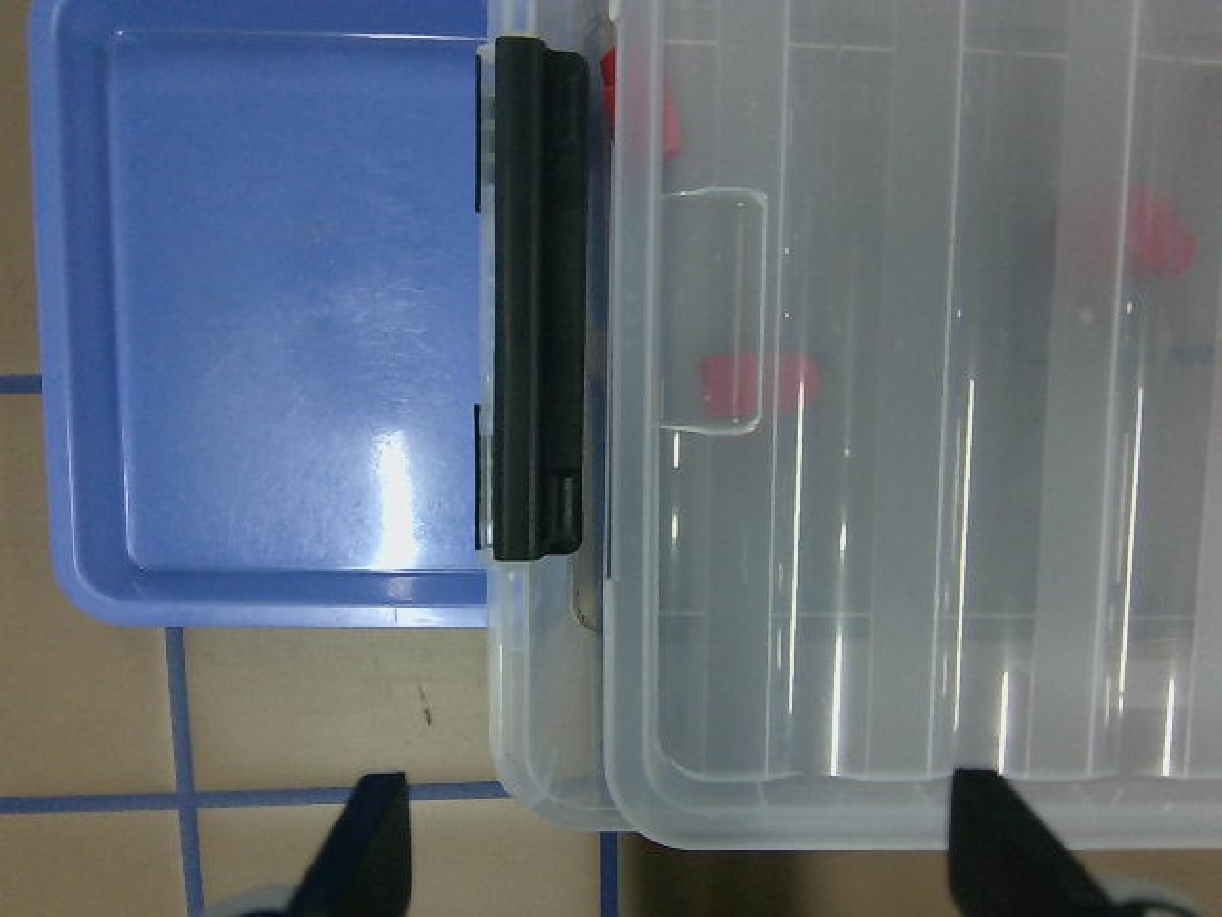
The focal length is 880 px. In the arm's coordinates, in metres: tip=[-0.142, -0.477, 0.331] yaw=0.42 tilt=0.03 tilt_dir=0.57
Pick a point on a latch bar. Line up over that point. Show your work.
Latch bar: pixel (535, 325)
Where the gripper would land: (621, 505)
Gap right in the picture: about -0.035 m
Gap up in the picture: about 0.090 m
Picture right, in the arm's axes = (cos(yaw), sin(yaw)) = (cos(0.42), sin(0.42)) = (0.913, 0.408)
Picture up, in the arm's axes = (-sin(yaw), cos(yaw)) = (-0.408, 0.913)
Move = gap right * picture right + gap up * picture up = -0.035 * (0.913, 0.408) + 0.090 * (-0.408, 0.913) = (-0.069, 0.068) m
Goal = tip + move = (-0.142, -0.477) + (-0.069, 0.068) = (-0.211, -0.409) m
Distance to move = sqrt((-0.069)^2 + 0.068^2) = 0.097 m
Lined up before moving (within 0.02 m)? 0.097 >= 0.02, so no
